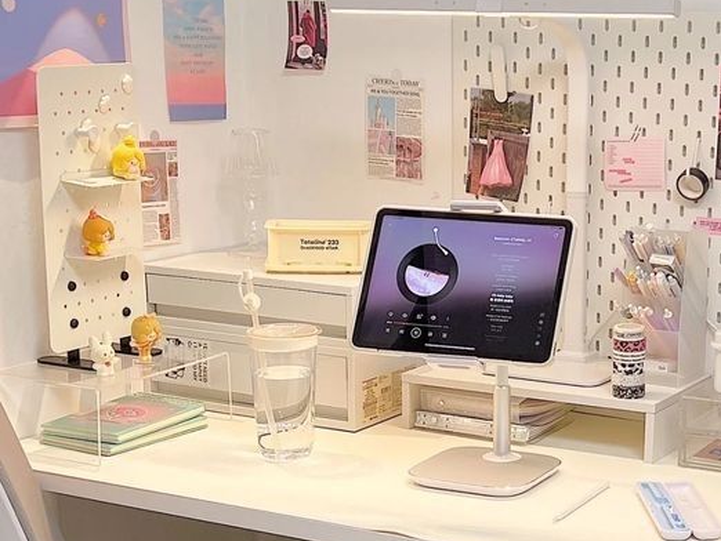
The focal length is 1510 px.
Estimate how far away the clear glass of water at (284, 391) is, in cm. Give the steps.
Edge pixels: (284, 324), (280, 458)
True size ~ 19.4 cm
Size in the image = sqrt((284 - 280)**2 + (458 - 324)**2) = 134 px
Distance from the camera = focal length * true size / size in the image = 1510 * 19.4 / 134 = 218.6 cm
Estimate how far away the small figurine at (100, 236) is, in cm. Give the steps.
Edge pixels: (93, 209), (93, 258)
True size ~ 7.4 cm
Size in the image = 258 - 209 = 49 px
Distance from the camera = focal length * true size / size in the image = 1510 * 7.4 / 49 = 228.0 cm
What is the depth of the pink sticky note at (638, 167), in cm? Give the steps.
Edge pixels: (603, 164), (666, 164)
True size ~ 10.0 cm
Size in the image = 666 - 603 = 63 px
Distance from the camera = focal length * true size / size in the image = 1510 * 10.0 / 63 = 239.7 cm
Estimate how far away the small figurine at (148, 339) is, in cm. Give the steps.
Edge pixels: (147, 312), (147, 359)
True size ~ 7.3 cm
Size in the image = 359 - 312 = 47 px
Distance from the camera = focal length * true size / size in the image = 1510 * 7.3 / 47 = 234.5 cm
